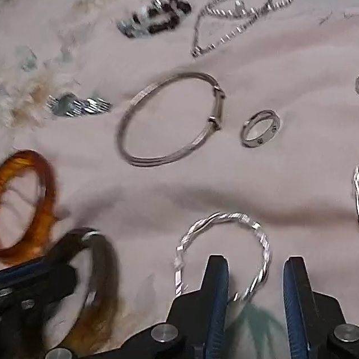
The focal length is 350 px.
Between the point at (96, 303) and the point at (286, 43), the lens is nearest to the point at (96, 303).
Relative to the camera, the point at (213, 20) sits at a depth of 0.241m.
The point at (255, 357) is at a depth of 0.101m.
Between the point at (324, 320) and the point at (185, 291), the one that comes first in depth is the point at (324, 320).
